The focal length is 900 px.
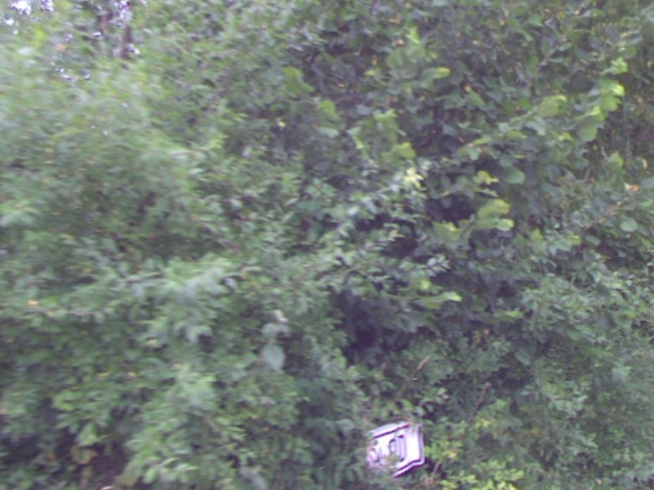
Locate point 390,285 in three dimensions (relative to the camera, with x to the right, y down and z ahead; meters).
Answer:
(0.29, 0.18, 4.08)

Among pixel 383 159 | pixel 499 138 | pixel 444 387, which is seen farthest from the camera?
pixel 444 387

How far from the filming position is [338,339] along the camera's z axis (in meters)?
4.02

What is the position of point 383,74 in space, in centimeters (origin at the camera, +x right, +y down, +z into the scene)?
(25, -72, 401)

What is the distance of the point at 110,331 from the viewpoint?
3.07 m

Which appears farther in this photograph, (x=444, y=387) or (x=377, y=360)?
(x=444, y=387)

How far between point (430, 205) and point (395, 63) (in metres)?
0.70

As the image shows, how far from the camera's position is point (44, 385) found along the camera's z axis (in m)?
3.08

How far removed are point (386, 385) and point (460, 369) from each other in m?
0.44

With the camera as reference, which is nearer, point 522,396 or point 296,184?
point 296,184

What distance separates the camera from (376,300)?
3993mm

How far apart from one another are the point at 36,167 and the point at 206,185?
673 mm

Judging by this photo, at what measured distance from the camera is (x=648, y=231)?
5980 millimetres

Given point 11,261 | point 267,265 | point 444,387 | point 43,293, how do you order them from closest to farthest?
point 11,261 → point 43,293 → point 267,265 → point 444,387

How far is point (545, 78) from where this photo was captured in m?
4.91

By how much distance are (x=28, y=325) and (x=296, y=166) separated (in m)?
1.54

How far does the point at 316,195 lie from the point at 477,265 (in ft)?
3.28

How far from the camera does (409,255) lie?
4.22 m

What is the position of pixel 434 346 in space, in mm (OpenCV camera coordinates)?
(483, 443, 4057)

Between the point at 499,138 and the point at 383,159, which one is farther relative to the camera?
the point at 499,138

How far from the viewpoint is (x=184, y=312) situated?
2757 millimetres

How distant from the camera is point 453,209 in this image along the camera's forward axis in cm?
462

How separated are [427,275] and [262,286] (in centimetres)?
103
